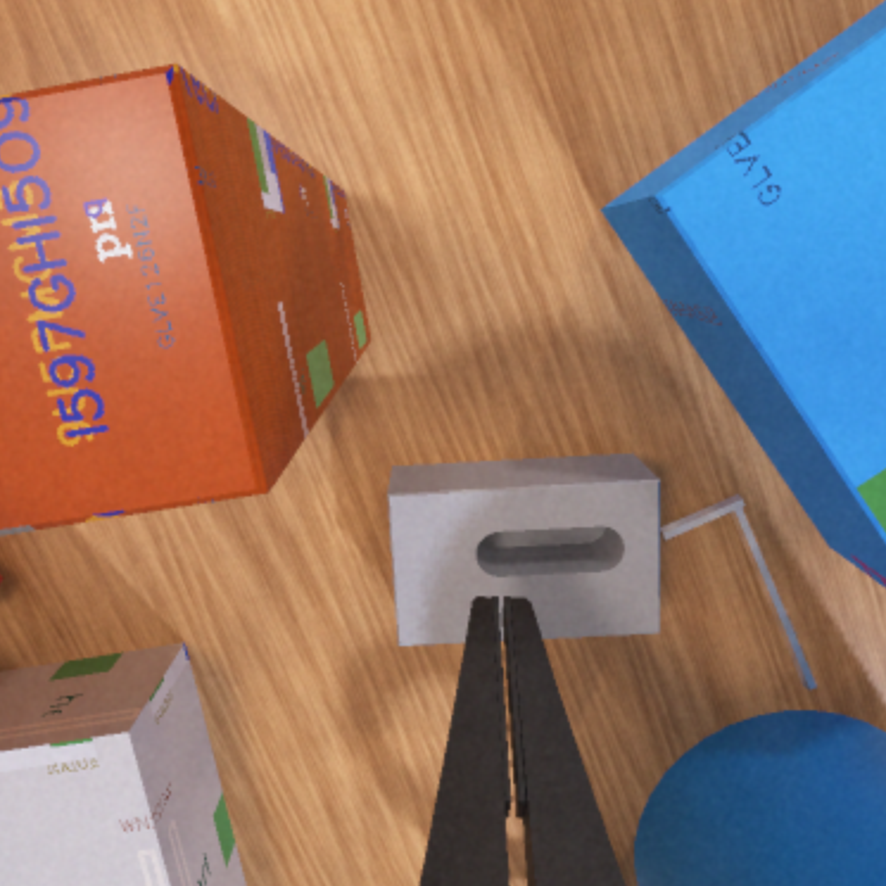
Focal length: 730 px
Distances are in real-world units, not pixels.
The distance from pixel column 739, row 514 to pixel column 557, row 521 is 5.3 centimetres.
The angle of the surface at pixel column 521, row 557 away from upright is 2 degrees.
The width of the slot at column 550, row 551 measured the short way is 1.1 centimetres.
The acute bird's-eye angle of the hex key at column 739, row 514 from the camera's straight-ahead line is 21 degrees.
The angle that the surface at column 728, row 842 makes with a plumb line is 0 degrees.
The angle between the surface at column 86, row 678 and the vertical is 0 degrees.
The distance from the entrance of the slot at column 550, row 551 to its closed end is 1.7 centimetres.
